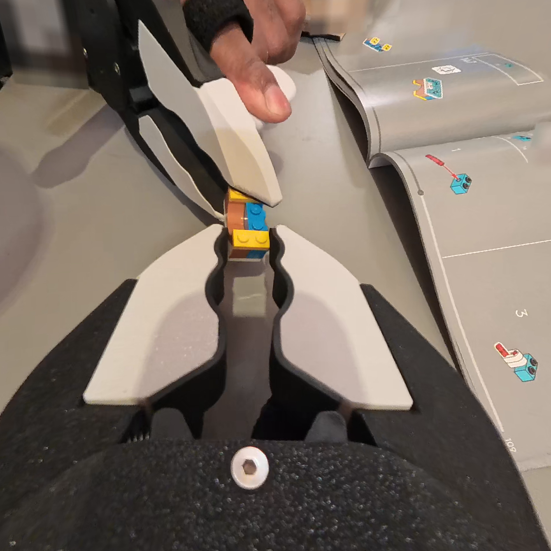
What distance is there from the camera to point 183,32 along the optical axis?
0.11 metres

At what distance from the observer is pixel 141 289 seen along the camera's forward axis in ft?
0.29

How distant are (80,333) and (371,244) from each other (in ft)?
0.54

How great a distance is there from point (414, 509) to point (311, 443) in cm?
1.6

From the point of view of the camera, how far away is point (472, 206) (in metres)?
0.18

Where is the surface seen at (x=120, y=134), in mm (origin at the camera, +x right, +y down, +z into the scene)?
(-123, -113, 229)

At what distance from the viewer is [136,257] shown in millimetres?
188

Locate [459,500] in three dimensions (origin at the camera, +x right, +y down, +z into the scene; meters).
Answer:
(0.029, 0.035, 0.057)

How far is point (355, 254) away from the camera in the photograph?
193 mm

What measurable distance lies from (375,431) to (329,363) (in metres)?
0.02

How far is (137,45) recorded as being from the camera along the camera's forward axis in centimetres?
12.6

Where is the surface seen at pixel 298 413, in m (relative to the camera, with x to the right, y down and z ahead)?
(0.005, 0.032, 0.078)

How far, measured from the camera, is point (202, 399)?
0.244 ft

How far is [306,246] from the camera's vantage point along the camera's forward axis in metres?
0.11

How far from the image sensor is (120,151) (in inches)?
8.73

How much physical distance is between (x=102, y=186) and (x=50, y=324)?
0.326 feet

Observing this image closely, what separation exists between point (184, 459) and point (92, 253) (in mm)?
175
